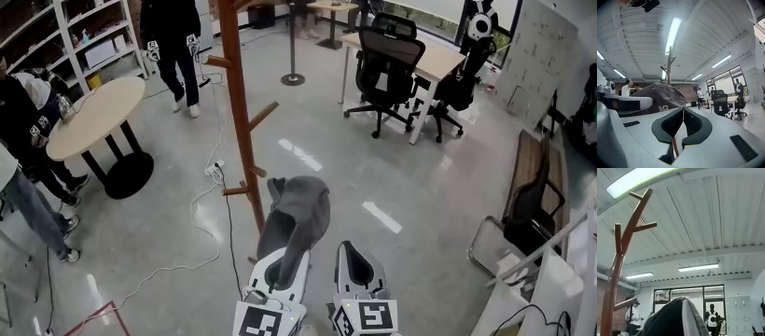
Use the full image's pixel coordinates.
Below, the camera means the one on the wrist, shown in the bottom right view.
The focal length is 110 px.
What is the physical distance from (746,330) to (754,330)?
0.406 metres

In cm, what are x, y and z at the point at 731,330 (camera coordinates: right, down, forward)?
(159.2, 242.5, 252.2)

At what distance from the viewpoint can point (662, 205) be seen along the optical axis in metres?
1.908

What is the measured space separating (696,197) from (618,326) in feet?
15.048

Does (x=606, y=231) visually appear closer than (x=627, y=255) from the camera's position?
Yes

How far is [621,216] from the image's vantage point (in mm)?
2078

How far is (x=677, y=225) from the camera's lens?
2267mm

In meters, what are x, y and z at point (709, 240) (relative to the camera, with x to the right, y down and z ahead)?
(0.645, -0.292, 2.545)

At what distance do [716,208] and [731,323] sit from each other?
3.285 metres

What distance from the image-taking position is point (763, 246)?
7.776ft

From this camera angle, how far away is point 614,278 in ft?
0.923

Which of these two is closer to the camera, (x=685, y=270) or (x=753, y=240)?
(x=753, y=240)

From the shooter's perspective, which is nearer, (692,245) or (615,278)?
(615,278)

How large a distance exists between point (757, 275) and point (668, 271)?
10.934ft

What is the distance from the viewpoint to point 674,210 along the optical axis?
1.984 meters

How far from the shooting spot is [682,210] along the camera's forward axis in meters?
1.975

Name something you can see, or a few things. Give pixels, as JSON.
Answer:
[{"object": "cap", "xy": [665, 327]}]

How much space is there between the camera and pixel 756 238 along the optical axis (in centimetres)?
224.8
